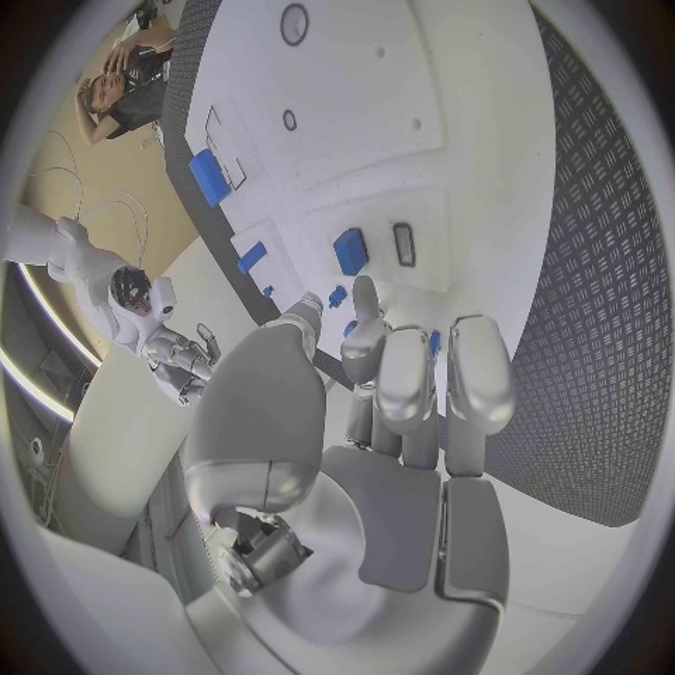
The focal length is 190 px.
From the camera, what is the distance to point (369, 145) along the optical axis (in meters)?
0.077

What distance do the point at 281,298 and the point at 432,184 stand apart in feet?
0.849

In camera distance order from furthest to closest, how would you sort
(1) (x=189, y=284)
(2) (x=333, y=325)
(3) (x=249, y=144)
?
1. (1) (x=189, y=284)
2. (2) (x=333, y=325)
3. (3) (x=249, y=144)

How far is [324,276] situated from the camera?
0.643ft

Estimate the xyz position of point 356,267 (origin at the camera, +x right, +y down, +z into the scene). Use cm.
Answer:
(1.1, -3.9, 12.4)

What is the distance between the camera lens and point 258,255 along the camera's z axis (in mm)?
207

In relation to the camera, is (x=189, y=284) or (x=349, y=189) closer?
(x=349, y=189)

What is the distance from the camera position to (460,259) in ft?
0.297

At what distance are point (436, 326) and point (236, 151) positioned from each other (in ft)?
0.686

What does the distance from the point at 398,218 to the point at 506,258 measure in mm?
60

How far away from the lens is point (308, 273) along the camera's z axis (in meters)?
0.214

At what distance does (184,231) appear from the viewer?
104.7cm

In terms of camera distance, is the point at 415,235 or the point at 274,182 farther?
the point at 274,182

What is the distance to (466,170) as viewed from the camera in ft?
0.199

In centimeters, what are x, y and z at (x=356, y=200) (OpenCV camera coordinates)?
(1.0, -7.0, 10.6)

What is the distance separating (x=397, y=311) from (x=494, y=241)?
98 mm

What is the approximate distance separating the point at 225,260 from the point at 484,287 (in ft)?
1.844

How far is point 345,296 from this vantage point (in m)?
0.195

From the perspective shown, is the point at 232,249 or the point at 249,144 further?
the point at 232,249

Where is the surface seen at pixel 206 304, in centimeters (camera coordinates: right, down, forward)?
(-107.9, -23.4, 129.8)

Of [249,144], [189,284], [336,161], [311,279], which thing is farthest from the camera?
[189,284]

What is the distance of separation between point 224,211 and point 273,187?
0.179 m

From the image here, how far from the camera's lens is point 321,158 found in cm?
9.8
